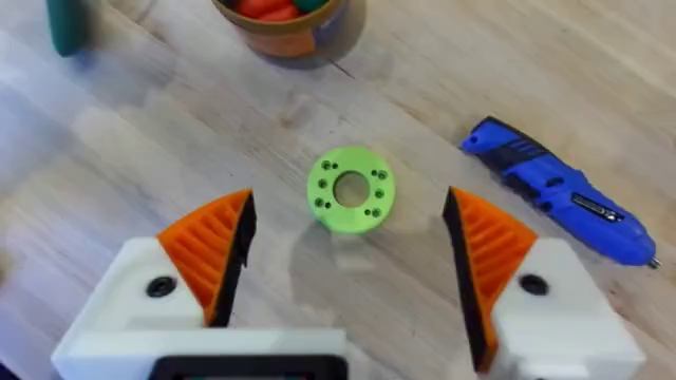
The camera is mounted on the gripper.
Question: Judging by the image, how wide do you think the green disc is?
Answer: 0.087 m

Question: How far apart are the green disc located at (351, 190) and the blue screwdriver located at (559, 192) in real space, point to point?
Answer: 0.200 m

